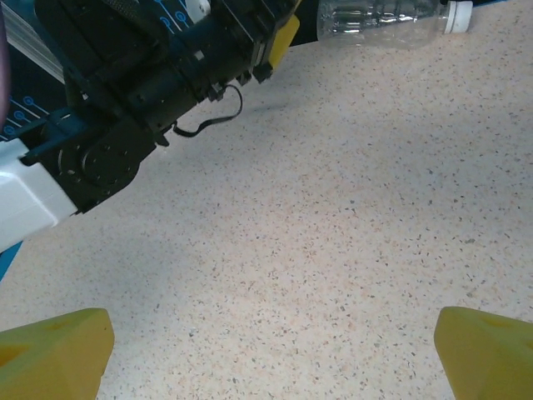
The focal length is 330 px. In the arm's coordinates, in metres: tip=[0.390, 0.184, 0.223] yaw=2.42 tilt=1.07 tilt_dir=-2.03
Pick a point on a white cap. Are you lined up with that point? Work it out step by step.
White cap: at (460, 14)
Where the gripper would land if it went straight down: (389, 372)
Error right in the picture ≈ 0.141 m
Error up in the picture ≈ 0.327 m
Picture right, in the arm's axes = (cos(yaw), sin(yaw)) = (cos(2.42), sin(2.42)) = (-0.751, 0.661)
Picture up, in the arm's axes = (-sin(yaw), cos(yaw)) = (-0.661, -0.751)
Move = error right × picture right + error up × picture up = 0.141 × (-0.751, 0.661) + 0.327 × (-0.661, -0.751) = (-0.322, -0.152) m
Goal = tip + move = (0.390, 0.184) + (-0.322, -0.152) = (0.068, 0.032) m
Length of the move = √((-0.322)² + (-0.152)²) = 0.356 m
Lined up (within 0.02 m)? 0.356 ≥ 0.02, so no
